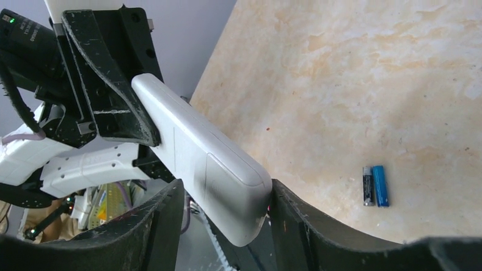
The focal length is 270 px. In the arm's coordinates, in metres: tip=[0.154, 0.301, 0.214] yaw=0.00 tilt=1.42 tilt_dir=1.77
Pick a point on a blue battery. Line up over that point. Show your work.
Blue battery: at (378, 170)
Spot straight below the gripper: (226, 184)
Gap right in the image ≈ 0.008 m
Gap up in the image ≈ 0.052 m
Image right, in the arm's axes = (cos(yaw), sin(yaw)) = (cos(0.00), sin(0.00)) = (1.000, 0.000)
Image up, in the arm's axes = (-sin(yaw), cos(yaw)) = (0.000, 1.000)
Move = gap right · image right + gap up · image up = 0.008 · (1.000, 0.000) + 0.052 · (0.000, 1.000) = (0.008, 0.052) m
Target = tip + move = (0.154, 0.301) + (0.008, 0.052) = (0.162, 0.353) m
Distance to move = √(0.008² + 0.052²) = 0.053 m
Lined up before moving (within 0.02 m)? 0.053 ≥ 0.02, so no
